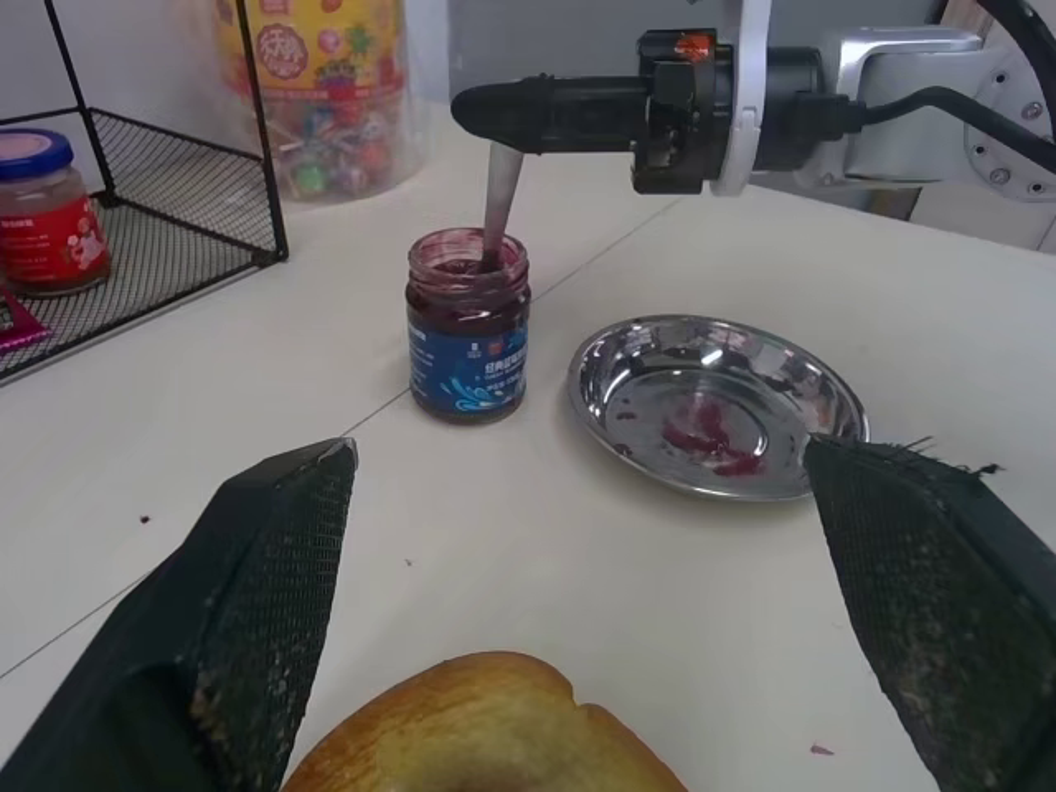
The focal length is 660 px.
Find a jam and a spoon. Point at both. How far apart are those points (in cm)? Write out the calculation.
Jam: at (467, 322), depth: about 28.7 cm
Spoon: at (494, 197), depth: about 29.3 cm
Offset in the image plane: about 5.8 cm
Depth offset = 29.3 - 28.7 = 0.6 cm
Straight-line distance = sqrt(offset in the image plane^2 + depth offset^2) = sqrt(5.8^2 + 0.6^2) = 5.8 cm
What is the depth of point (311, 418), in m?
0.326
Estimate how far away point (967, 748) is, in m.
0.067
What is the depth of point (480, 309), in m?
0.285
